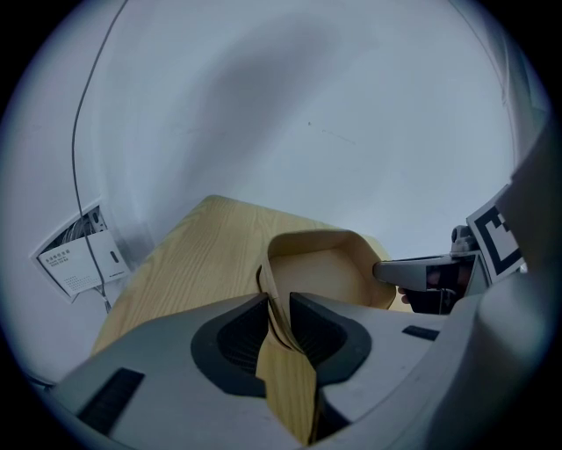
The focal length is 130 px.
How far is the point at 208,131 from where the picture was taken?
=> 26.3 cm
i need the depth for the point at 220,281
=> 17.0 cm
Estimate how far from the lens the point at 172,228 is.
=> 41.2 cm
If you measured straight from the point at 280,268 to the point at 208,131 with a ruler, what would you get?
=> 35.3 cm
